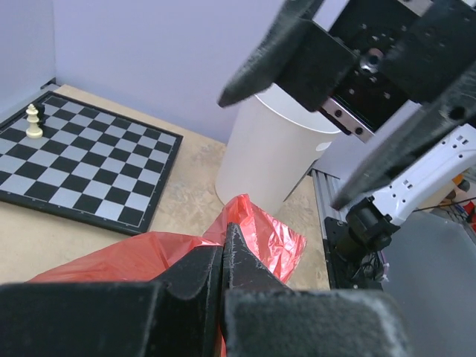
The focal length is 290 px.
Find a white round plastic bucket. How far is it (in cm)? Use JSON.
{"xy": [278, 137], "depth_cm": 47.9}
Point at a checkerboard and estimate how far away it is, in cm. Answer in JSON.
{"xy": [98, 167], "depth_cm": 54.0}
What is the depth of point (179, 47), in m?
0.687
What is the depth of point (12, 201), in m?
0.434
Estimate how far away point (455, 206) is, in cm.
102.4
